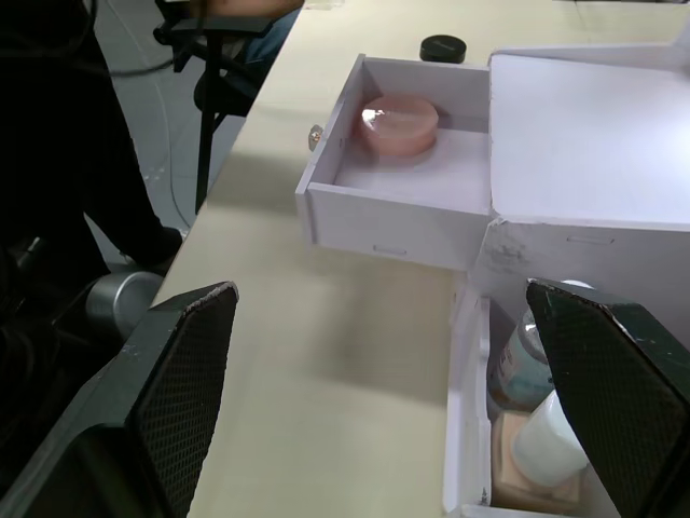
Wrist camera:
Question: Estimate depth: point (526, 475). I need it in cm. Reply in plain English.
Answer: 16.8 cm, roughly.

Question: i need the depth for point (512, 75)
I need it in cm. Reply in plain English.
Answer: Roughly 27.6 cm.

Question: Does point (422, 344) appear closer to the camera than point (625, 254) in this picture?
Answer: No

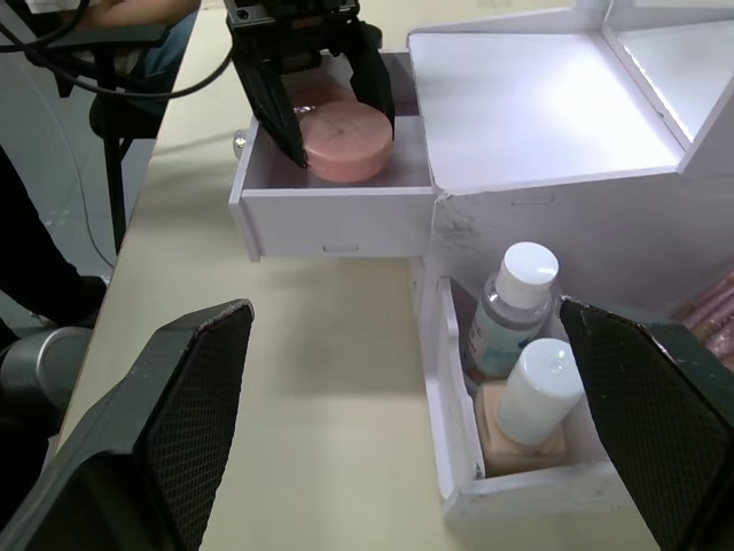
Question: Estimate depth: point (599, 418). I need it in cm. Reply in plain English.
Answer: 8.7 cm, roughly.

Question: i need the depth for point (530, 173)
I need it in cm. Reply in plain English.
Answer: Roughly 21.4 cm.

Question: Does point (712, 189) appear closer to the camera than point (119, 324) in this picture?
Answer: Yes

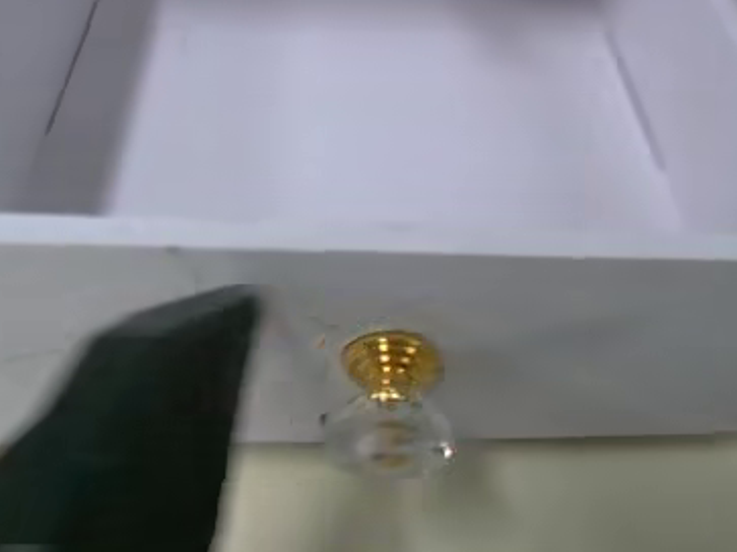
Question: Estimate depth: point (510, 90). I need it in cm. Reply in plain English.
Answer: 19.3 cm, roughly.

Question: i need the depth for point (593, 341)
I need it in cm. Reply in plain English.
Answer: Roughly 11.4 cm.

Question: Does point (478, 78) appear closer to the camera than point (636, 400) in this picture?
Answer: No

